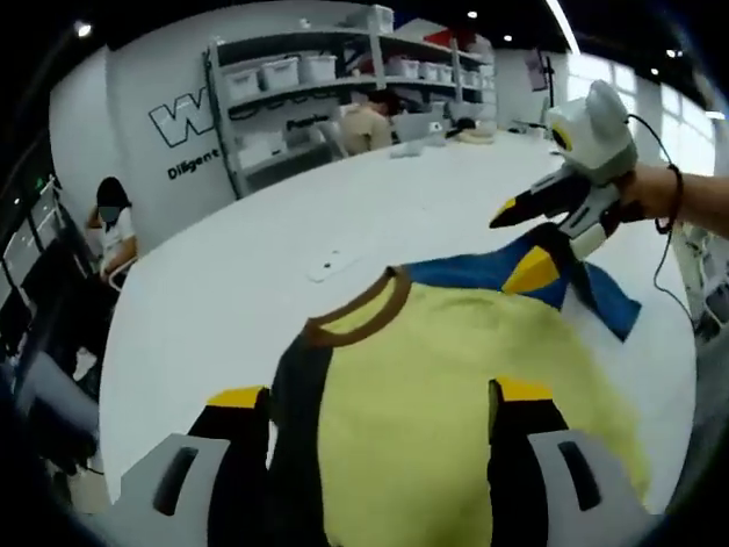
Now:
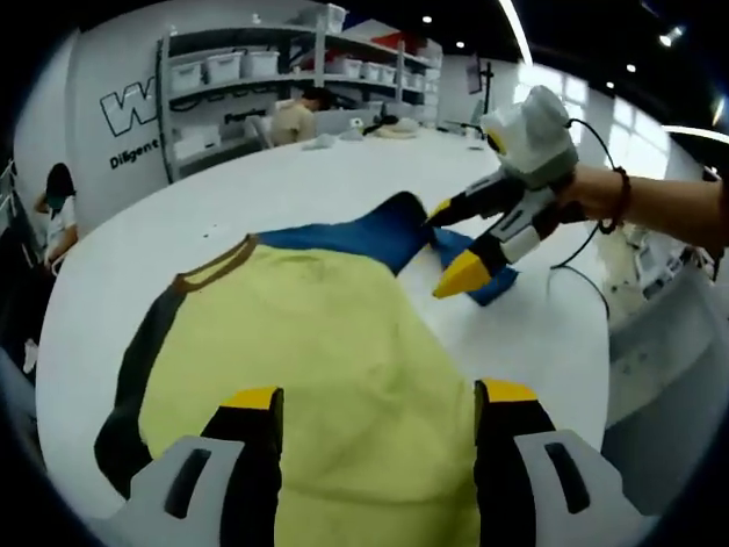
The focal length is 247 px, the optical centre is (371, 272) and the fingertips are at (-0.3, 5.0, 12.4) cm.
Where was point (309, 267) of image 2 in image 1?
[483, 312]
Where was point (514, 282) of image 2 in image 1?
[639, 313]
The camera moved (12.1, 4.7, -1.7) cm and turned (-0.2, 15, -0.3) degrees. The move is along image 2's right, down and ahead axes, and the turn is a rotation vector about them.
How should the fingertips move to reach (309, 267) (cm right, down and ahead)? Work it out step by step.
In image 1: (483, 312)
Lens distortion: too large to triangulate
Estimated depth ≈ 27.9 cm
Right of the camera ≈ -7.2 cm
Down from the camera ≈ -0.6 cm
From the fingertips = (right, down, depth) - fingertips = (-7.2, -0.6, 27.9) - (-0.3, 5.0, 12.4) = (-6.9, -5.6, 15.5) cm
Between the fingers? no
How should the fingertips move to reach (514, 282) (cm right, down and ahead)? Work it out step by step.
In image 1: (639, 313)
Lens distortion: too large to triangulate
Estimated depth ≈ 27.8 cm
Right of the camera ≈ 18.2 cm
Down from the camera ≈ 1.3 cm
From the fingertips = (right, down, depth) - fingertips = (18.2, 1.3, 27.8) - (-0.3, 5.0, 12.4) = (18.5, -3.7, 15.4) cm
Between the fingers? no
